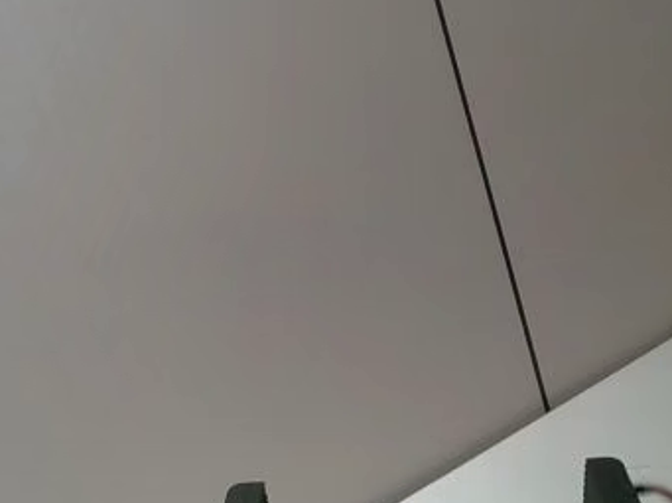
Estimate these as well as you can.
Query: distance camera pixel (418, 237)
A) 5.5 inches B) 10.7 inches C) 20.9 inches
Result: C
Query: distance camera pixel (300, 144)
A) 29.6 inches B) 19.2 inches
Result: B
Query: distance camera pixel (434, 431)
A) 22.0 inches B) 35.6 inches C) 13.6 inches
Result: A
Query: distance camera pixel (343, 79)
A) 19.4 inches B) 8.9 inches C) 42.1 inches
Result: A
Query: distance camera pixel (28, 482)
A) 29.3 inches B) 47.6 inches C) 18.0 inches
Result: C
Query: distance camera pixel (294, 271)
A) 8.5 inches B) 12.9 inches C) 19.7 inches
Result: C
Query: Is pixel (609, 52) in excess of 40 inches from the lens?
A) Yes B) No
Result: B
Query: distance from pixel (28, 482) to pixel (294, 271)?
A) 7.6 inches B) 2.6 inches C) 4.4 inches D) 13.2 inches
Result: A
